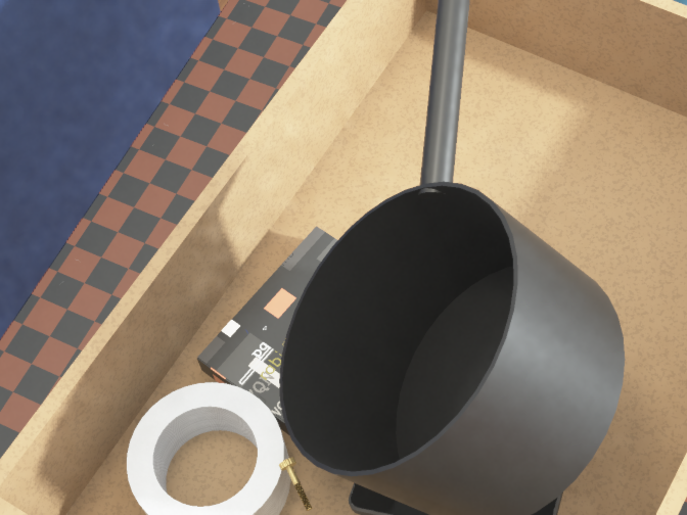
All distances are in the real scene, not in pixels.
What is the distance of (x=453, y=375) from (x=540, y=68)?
0.346 m

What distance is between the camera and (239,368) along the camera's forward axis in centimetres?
94.0

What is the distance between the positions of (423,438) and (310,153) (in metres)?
0.286

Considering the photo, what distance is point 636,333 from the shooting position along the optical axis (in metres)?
0.956

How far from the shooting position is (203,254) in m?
0.932

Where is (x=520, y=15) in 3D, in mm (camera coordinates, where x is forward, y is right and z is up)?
(1064, 154, 210)

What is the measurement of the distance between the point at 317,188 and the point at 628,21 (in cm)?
29.0

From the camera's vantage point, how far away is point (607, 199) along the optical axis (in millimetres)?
1018

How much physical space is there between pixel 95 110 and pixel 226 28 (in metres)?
0.440

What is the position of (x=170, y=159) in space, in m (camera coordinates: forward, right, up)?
(1.074, -0.152, 0.085)

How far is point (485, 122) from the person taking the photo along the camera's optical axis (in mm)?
1065

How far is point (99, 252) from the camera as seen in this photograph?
103.2 cm

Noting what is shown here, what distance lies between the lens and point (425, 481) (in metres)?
0.727

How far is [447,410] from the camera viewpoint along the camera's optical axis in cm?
86.0

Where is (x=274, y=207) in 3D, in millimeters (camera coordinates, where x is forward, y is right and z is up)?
(1015, -57, 41)

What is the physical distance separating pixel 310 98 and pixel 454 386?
0.882 feet

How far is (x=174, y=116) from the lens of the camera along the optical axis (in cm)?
109.6

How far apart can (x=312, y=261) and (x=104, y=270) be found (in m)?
0.179
